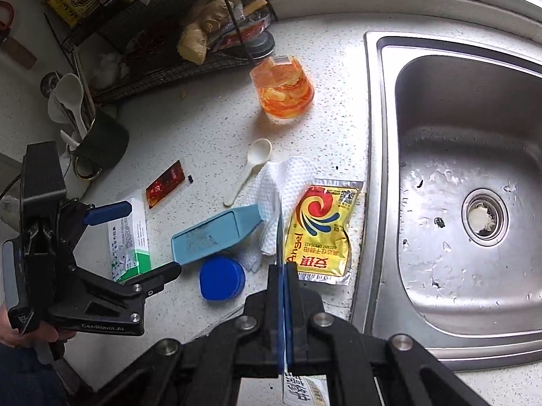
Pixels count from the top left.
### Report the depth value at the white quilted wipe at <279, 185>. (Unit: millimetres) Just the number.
230

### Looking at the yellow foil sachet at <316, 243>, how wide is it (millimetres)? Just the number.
51

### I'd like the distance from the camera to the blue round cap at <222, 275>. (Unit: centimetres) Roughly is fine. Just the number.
22

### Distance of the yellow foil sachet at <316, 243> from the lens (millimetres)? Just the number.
212

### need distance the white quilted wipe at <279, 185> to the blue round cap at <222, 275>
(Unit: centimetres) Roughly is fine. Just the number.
10

